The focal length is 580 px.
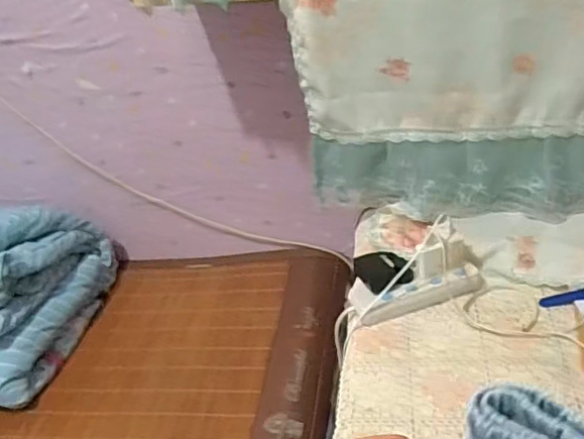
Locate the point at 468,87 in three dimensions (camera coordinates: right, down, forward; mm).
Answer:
(277, -200, 935)

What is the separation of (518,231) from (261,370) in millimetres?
642

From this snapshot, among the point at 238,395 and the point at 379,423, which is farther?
the point at 238,395

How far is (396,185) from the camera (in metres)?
1.058

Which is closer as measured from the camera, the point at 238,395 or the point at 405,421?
the point at 405,421

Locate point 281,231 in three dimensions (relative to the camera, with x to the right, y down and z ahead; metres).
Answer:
(-0.024, 0.040, 1.575)

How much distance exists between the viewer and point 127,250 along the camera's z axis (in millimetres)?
1737

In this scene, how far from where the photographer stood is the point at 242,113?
4.707ft

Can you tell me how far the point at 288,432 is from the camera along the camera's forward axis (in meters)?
1.166

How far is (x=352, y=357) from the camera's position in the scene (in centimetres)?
84.5

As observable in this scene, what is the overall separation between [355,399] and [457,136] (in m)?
0.464

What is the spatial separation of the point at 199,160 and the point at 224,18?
1.064ft

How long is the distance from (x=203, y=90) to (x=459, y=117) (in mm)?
662

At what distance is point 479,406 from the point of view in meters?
0.381

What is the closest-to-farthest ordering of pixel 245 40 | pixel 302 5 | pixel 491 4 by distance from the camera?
pixel 491 4 < pixel 302 5 < pixel 245 40

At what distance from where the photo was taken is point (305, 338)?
4.438 ft

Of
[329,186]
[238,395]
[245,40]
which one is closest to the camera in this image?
[329,186]

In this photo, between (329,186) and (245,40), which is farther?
(245,40)

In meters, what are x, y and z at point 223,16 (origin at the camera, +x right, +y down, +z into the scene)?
(-0.145, -0.428, 1.344)

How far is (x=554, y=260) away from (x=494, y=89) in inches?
11.28

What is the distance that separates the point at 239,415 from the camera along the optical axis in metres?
1.198

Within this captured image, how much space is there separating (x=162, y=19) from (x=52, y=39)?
0.853ft

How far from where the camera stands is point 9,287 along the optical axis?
1.283m
